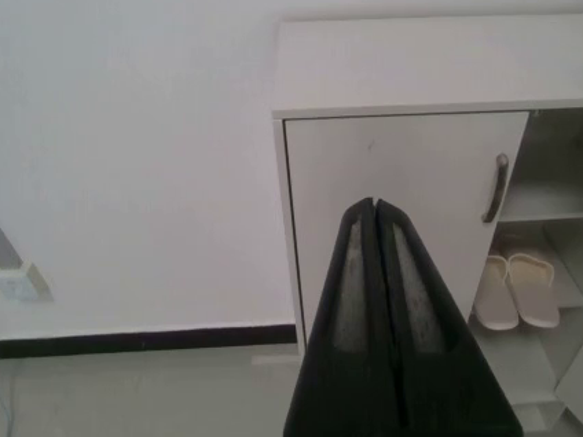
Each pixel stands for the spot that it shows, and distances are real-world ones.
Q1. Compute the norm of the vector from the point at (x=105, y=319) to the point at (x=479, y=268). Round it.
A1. approximately 0.83 m

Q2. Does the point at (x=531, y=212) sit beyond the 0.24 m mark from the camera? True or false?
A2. true

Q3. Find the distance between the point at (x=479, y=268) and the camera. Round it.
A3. approximately 0.56 m

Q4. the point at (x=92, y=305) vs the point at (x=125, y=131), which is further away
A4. the point at (x=92, y=305)

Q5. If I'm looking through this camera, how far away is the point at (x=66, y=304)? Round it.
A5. approximately 1.01 m

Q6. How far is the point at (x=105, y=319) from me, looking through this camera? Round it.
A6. approximately 1.05 m

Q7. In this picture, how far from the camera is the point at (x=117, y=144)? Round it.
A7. approximately 0.76 m

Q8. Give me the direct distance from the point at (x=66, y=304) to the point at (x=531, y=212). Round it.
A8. approximately 0.93 m

